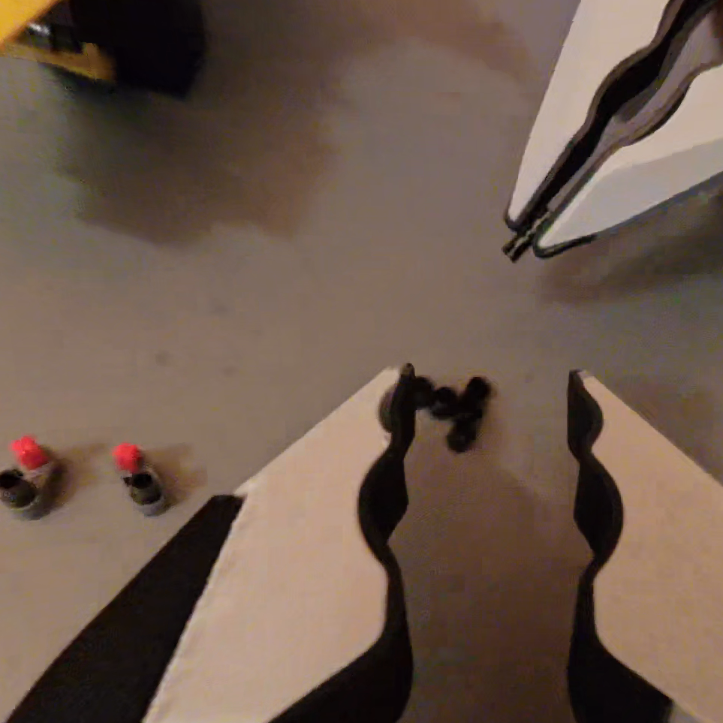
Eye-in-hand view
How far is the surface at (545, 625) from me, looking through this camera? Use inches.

6.0 inches

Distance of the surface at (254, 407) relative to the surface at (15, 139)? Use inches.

4.0 inches

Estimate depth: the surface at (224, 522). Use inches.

3.7 inches

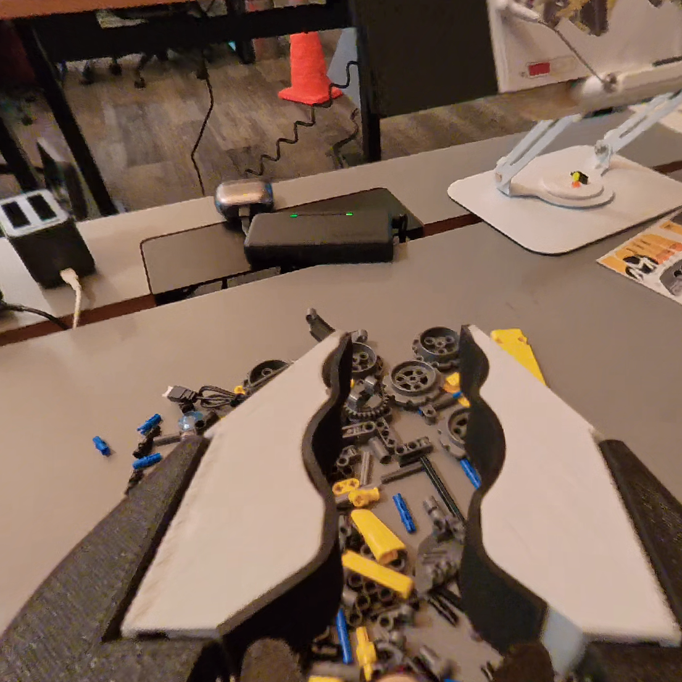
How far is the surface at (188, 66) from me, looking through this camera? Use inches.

149.4 inches

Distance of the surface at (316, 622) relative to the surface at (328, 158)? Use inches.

102.4 inches

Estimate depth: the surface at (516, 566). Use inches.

2.5 inches

